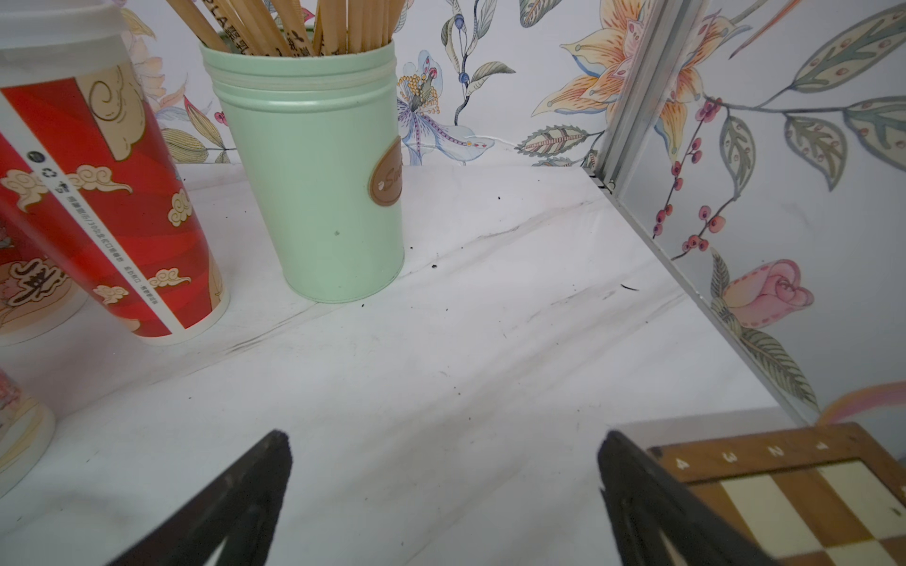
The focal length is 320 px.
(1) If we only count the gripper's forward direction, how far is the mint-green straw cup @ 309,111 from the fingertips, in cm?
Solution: roughly 11.5cm
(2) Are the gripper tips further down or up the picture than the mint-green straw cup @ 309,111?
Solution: down
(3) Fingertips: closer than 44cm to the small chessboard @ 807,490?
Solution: yes
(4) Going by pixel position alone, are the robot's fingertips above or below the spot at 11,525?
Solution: above
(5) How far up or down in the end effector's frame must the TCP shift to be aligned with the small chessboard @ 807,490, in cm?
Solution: down: 6.3cm
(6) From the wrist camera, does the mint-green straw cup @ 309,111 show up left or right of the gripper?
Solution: left
